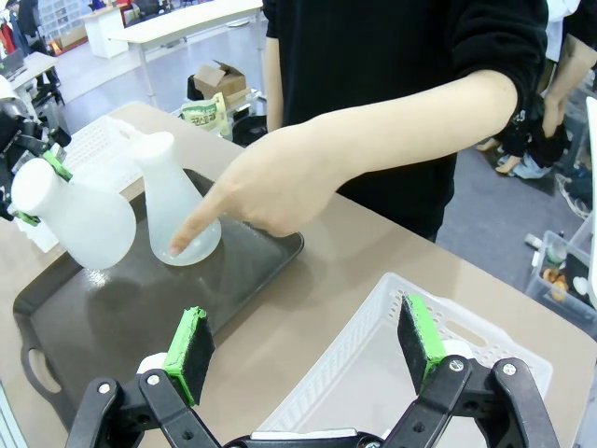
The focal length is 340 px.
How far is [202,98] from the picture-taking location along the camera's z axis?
2230mm

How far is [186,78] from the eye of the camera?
310.2 centimetres

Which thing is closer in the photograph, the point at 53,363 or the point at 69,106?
the point at 53,363

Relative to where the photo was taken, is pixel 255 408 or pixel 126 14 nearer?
pixel 255 408

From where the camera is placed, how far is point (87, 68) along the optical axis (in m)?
3.918

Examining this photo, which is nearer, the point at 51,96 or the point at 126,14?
the point at 51,96

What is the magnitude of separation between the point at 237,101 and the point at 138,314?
6.507ft

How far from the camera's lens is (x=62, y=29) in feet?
14.739

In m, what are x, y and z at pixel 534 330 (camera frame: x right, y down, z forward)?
(0.313, 0.130, 0.358)

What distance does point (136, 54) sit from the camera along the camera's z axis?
3864 mm

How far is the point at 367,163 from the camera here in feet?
0.899

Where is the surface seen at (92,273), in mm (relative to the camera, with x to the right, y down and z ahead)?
(-312, 62, 445)

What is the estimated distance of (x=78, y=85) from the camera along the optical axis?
11.325ft

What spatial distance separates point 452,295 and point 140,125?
0.758 meters

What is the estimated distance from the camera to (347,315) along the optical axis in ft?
1.308

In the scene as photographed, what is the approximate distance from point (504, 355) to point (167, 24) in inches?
81.71

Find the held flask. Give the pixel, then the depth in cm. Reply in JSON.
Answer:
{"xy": [78, 225], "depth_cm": 29.1}

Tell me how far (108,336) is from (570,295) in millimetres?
1661
